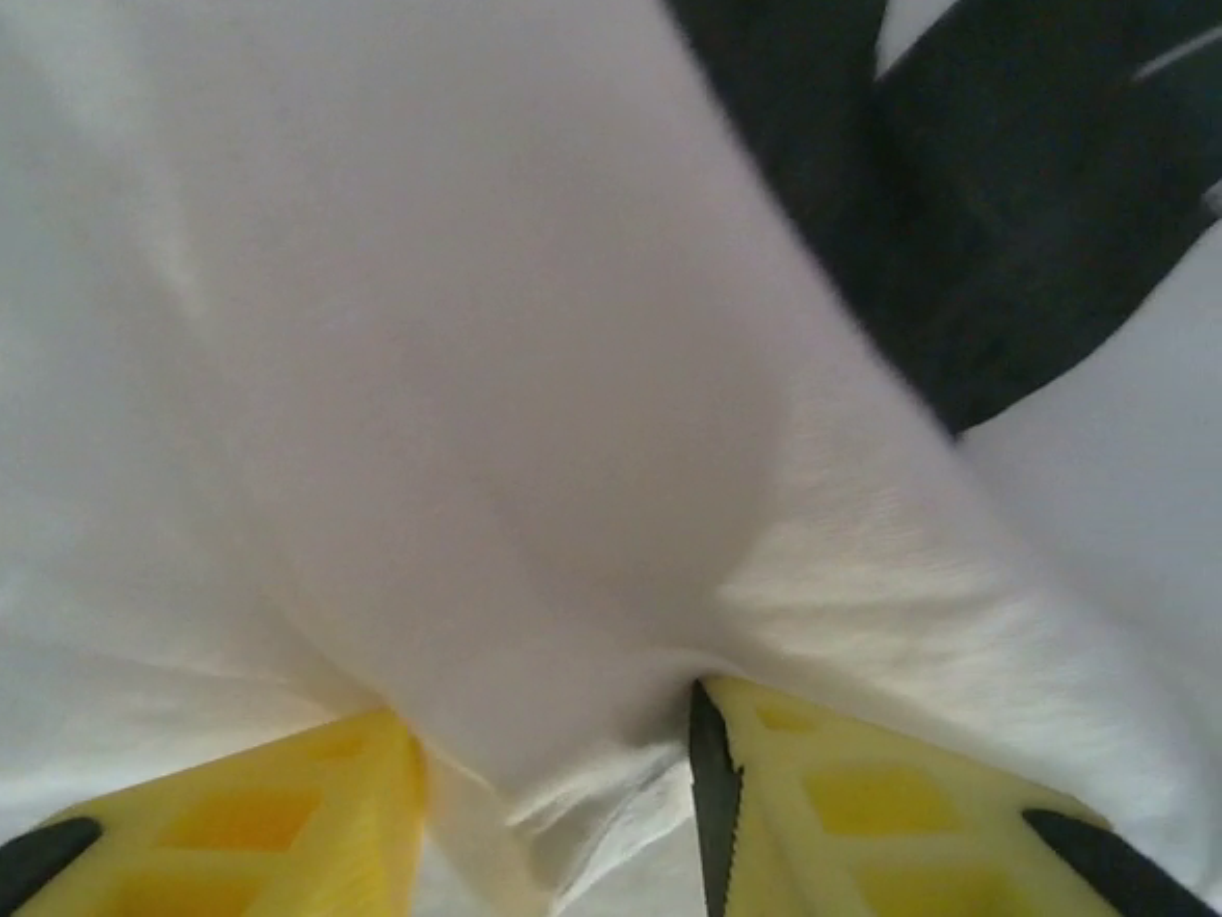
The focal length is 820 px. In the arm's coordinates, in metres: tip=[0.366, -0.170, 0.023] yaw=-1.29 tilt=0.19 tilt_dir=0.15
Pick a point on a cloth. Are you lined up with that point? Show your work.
Cloth: pixel (364, 323)
Where the gripper would land: (557, 716)
Error right in the image ≈ -0.020 m
Error up in the image ≈ 0.044 m
Image right, in the arm's axes = (cos(yaw), sin(yaw)) = (cos(-1.29), sin(-1.29)) = (0.277, -0.961)
Image up, in the arm's axes = (-sin(yaw), cos(yaw)) = (0.961, 0.277)
Move = error right · image right + error up · image up = -0.020 · (0.277, -0.961) + 0.044 · (0.961, 0.277) = (0.037, 0.031) m
Target = tip + move = (0.366, -0.170) + (0.037, 0.031) = (0.403, -0.139) m
Distance to move = √(0.037² + 0.031²) = 0.048 m
Lined up (within 0.02 m)? 0.048 ≥ 0.02, so no
